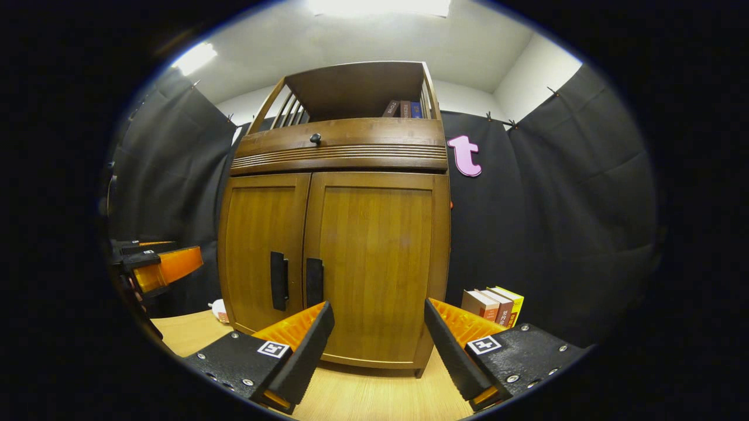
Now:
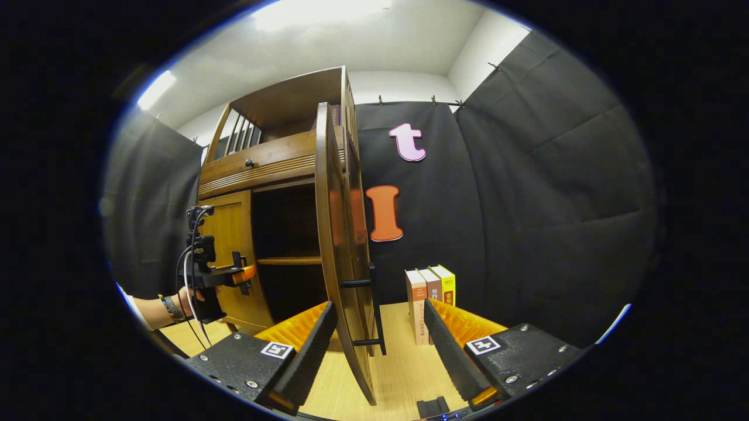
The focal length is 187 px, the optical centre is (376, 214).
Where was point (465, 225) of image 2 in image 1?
[510, 248]
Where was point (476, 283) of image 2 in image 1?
hidden
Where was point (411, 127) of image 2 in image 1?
[469, 141]
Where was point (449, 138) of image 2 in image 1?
[503, 157]
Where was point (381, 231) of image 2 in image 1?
hidden
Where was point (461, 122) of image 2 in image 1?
[514, 143]
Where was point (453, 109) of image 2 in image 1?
[506, 128]
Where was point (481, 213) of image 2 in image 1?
[525, 236]
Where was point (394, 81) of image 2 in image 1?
[444, 92]
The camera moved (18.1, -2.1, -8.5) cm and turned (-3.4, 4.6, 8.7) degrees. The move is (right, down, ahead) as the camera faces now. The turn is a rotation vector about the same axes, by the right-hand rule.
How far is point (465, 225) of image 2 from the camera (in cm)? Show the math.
In image 1: (510, 248)
Lens distortion: too large to triangulate
Depth by eye ≈ 96.3 cm
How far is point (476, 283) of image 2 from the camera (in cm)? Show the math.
In image 1: hidden, so can't triangulate
Depth by eye ≈ 91.3 cm
